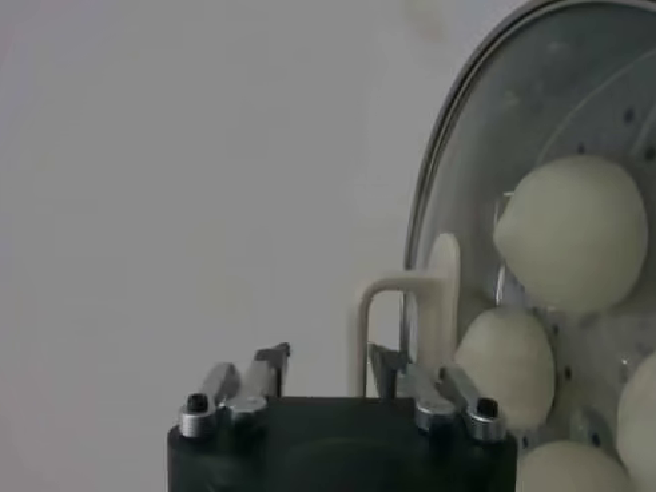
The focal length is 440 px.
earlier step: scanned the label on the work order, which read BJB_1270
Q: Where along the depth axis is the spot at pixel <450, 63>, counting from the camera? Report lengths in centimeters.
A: About 52.2 centimetres.
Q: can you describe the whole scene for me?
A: a dark gripper with metal fingers reaches in from the bottom of the view over a plain white surface. on the right is part of a round, metal-rimmed container with small holes in its base and several smooth, pale, bun-like things inside. a cream-coloured hook-shaped piece hangs over its rim near the gripper.
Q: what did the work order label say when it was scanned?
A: the label read BJB_1270.
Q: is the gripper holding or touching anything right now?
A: nothing clearly held, jaws look open
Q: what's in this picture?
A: a gripper with open jaws is next to a round metal-rimmed container holding several pale, rounded bun-like things on a white surface.
